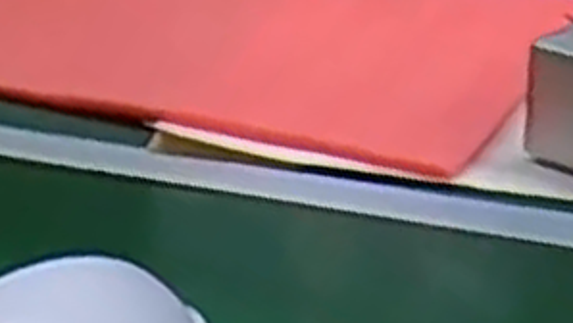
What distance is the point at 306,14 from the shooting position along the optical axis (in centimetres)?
115.2

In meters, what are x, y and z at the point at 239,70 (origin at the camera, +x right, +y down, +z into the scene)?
(-0.036, -0.070, 1.069)

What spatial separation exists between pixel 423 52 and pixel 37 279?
0.654 meters

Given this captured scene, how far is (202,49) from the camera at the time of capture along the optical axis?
1114 mm

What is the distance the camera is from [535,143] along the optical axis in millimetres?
868

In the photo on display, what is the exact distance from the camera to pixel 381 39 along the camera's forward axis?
1112 mm

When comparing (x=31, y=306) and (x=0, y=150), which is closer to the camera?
(x=31, y=306)

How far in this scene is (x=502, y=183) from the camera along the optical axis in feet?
2.793

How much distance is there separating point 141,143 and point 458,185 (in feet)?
0.695

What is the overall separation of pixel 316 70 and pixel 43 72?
8.41 inches

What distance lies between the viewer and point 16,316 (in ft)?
1.549

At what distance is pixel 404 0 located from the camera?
1169 mm

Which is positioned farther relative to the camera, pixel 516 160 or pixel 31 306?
pixel 516 160

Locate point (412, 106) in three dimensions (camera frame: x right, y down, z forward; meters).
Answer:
(0.092, -0.040, 1.017)

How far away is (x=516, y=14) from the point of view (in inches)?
44.18

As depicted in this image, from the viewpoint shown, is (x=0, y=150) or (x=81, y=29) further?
(x=81, y=29)

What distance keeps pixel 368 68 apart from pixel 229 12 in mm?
154

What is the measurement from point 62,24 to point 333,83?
0.259m

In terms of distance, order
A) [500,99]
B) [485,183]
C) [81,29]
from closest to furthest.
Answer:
1. [485,183]
2. [500,99]
3. [81,29]

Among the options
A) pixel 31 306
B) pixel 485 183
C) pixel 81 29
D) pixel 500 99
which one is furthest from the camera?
pixel 81 29

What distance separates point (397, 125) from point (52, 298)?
54.9 centimetres

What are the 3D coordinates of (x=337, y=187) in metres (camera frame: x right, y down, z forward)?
(0.032, 0.016, 0.883)

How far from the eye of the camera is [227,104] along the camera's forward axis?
101.4 centimetres
